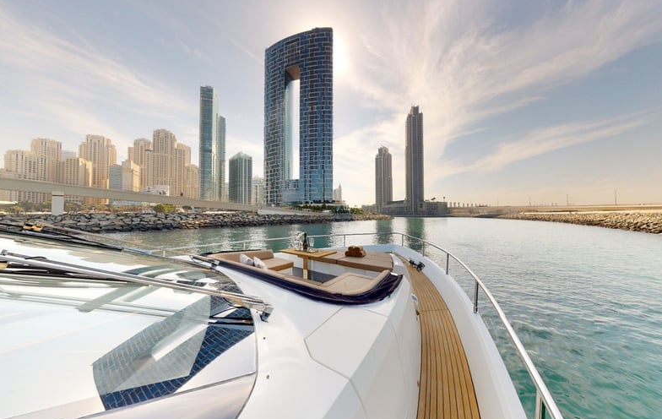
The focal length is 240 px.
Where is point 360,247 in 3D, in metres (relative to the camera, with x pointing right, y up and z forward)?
(0.58, -0.75, 4.59)

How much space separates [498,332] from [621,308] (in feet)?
12.7

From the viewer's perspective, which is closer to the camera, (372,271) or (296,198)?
(372,271)

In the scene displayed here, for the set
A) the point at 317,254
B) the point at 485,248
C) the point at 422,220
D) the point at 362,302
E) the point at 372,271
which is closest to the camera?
the point at 362,302

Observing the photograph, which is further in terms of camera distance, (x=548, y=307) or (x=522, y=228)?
(x=522, y=228)

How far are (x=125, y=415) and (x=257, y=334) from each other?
1.65 ft

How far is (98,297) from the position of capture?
3.29ft

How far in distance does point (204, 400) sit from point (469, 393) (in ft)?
7.39

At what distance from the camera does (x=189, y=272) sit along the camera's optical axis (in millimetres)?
1516

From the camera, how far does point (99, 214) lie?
2919cm

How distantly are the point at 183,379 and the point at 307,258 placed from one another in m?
3.74

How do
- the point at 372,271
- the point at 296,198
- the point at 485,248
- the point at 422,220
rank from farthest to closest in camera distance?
the point at 296,198, the point at 422,220, the point at 485,248, the point at 372,271

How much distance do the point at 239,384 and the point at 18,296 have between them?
2.98 ft

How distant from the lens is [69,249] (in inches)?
54.7

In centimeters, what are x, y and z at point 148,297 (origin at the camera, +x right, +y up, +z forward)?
(-85, -41, 110)

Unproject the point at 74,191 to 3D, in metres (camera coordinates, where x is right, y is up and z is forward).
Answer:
(-24.94, 1.77, 22.78)

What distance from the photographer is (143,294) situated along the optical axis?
1.10 meters

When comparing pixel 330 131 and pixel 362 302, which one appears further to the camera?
pixel 330 131

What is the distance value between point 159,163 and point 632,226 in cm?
9821

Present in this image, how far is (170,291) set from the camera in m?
1.19

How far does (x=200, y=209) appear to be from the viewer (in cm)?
5643

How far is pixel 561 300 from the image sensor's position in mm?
5634

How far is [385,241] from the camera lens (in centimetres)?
1870
